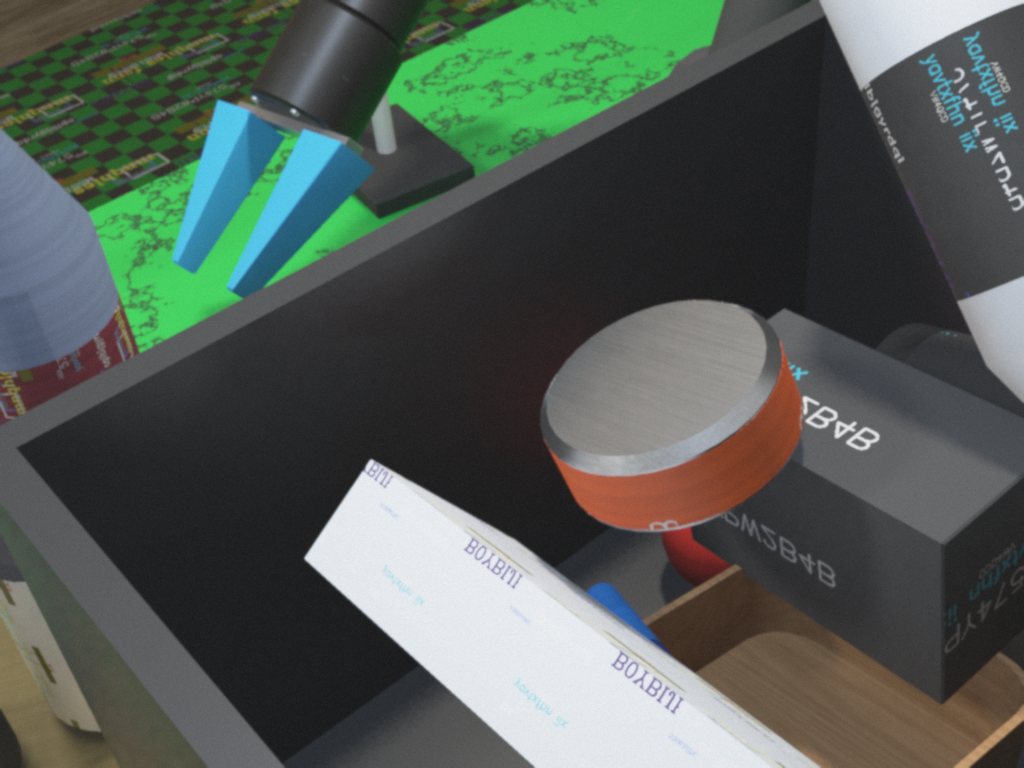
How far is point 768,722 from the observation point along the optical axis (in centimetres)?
49.6

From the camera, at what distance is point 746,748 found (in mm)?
319

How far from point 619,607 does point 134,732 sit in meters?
0.17

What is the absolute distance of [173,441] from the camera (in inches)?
17.12

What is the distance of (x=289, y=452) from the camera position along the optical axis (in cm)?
47.3

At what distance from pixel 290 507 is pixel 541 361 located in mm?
124

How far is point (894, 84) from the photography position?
40.4 cm

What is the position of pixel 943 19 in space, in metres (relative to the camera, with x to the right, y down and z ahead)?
(0.129, -0.109, 0.391)

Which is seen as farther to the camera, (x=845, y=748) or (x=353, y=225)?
(x=353, y=225)

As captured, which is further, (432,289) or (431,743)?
(431,743)

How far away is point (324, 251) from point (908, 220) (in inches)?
15.74

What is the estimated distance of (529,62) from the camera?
1019mm

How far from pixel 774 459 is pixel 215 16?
9.072 feet

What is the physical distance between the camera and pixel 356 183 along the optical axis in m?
0.66

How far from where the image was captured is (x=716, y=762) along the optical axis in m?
0.32

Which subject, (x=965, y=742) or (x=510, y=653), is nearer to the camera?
(x=510, y=653)

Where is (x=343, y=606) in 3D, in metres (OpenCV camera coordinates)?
(-0.069, 0.091, 0.534)
